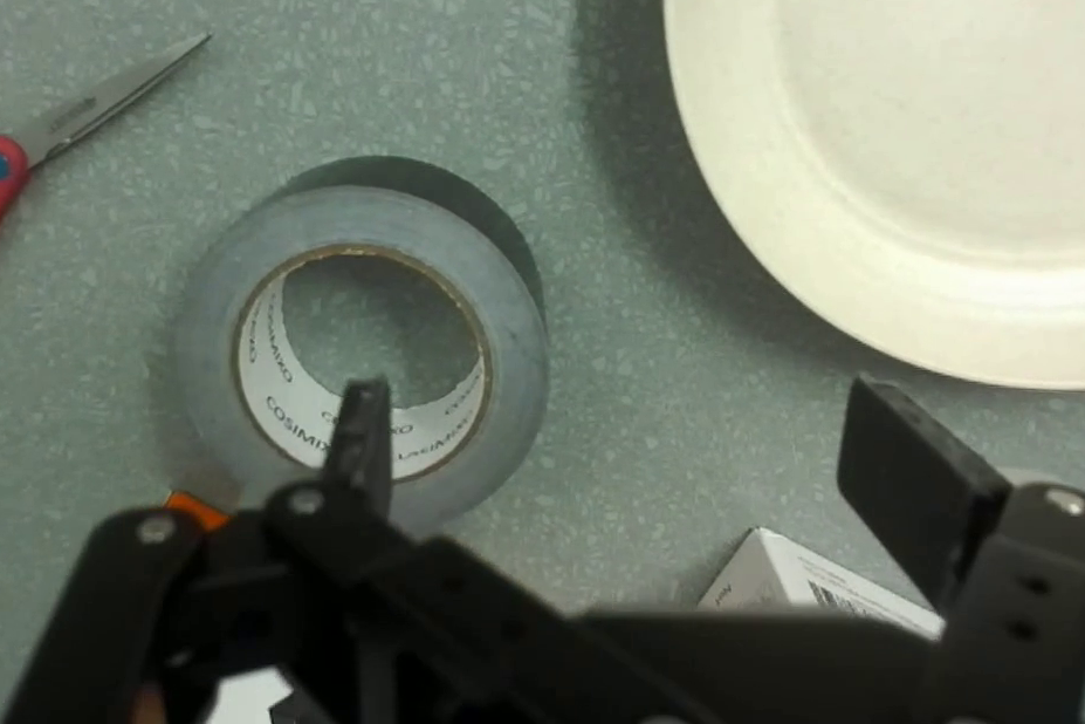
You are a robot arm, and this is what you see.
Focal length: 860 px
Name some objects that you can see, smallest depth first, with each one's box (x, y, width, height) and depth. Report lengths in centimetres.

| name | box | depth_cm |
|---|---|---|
| gray duct tape roll | [174, 157, 374, 376] | 27.8 |
| white box | [699, 528, 243, 110] | 30.8 |

